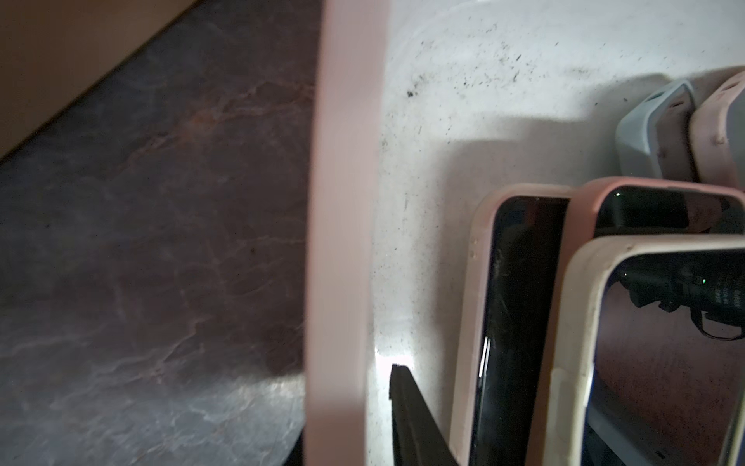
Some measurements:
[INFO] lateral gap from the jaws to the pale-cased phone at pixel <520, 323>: 56 millimeters right.
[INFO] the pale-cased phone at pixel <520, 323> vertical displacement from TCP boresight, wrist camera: 15 millimeters up.
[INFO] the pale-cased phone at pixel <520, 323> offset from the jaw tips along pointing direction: 11 millimeters.
